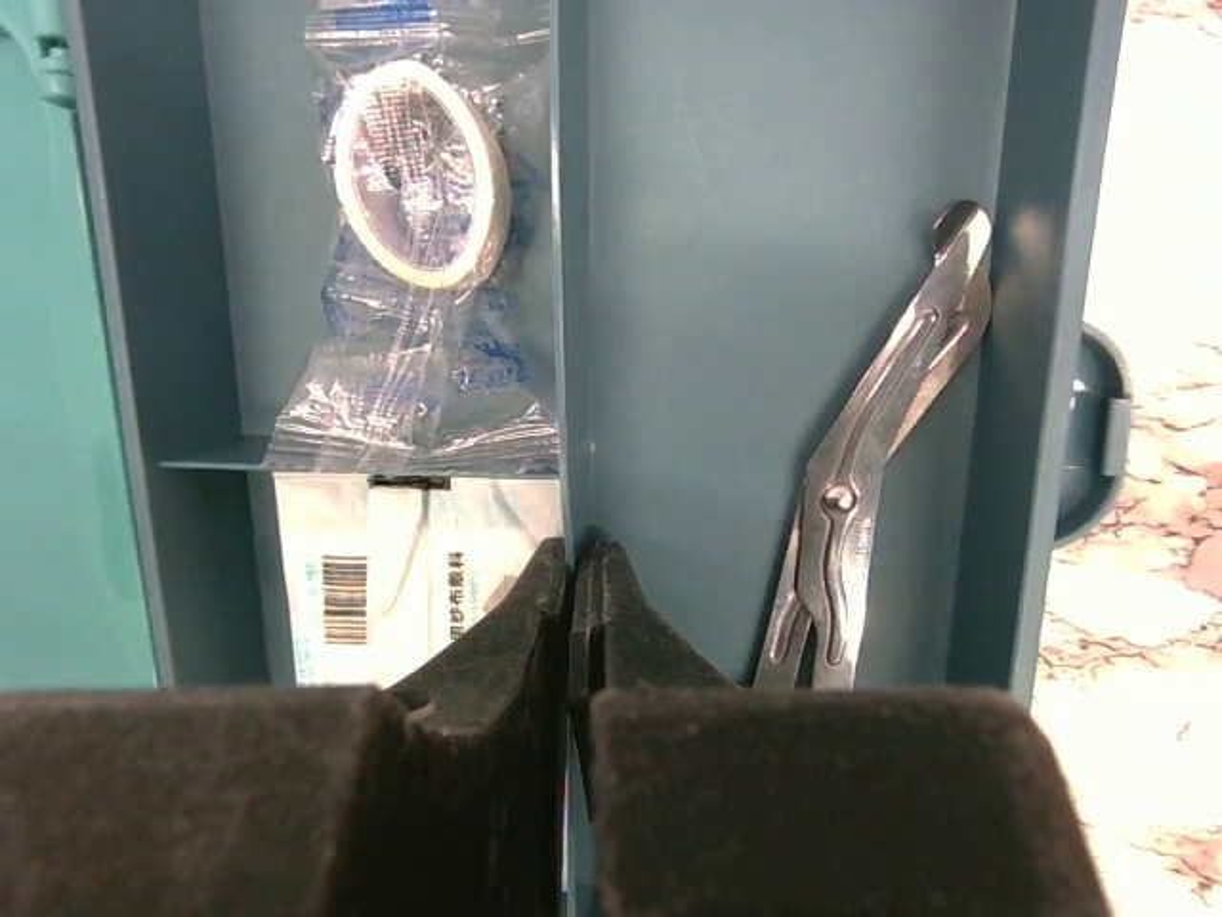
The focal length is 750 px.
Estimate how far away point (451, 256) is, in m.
0.14
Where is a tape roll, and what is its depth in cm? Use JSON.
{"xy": [371, 119], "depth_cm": 12.8}
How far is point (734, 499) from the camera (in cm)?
15.5
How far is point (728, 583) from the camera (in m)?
0.16
